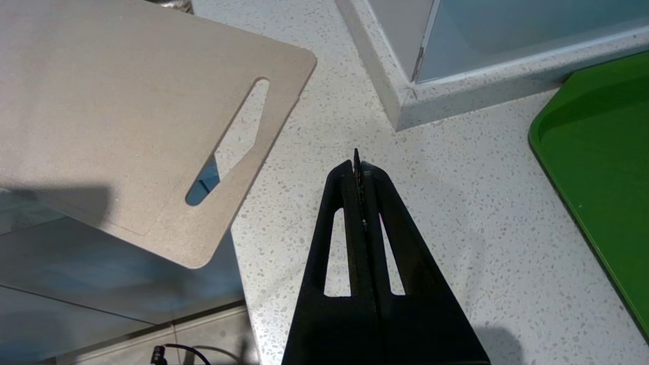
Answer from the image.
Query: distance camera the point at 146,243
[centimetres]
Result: ~32.5 cm.
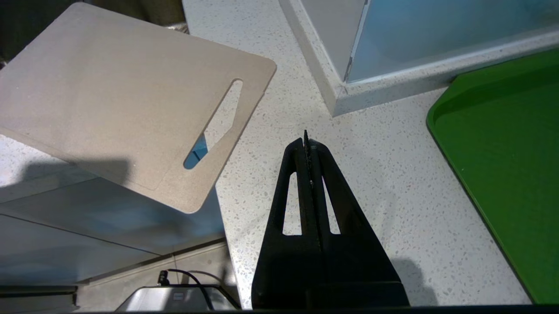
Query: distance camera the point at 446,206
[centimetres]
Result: ~32.8 cm.
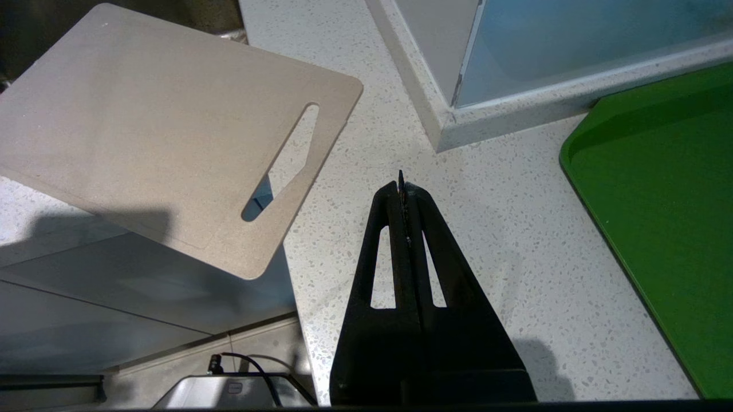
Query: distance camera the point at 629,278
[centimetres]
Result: ~32.5 cm.
